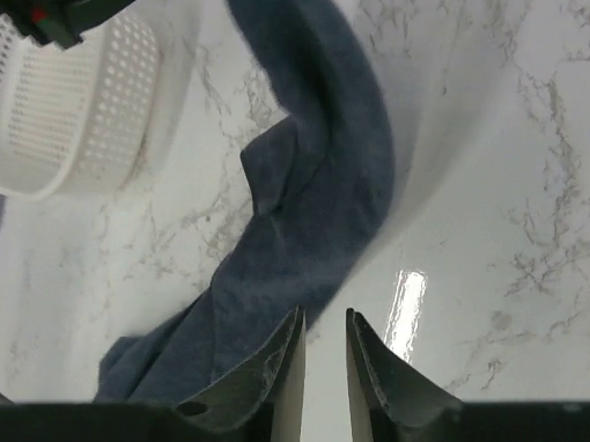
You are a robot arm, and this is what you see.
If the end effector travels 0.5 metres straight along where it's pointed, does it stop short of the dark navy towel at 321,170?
no

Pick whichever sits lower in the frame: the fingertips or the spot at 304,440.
the spot at 304,440

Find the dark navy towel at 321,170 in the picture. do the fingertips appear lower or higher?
lower

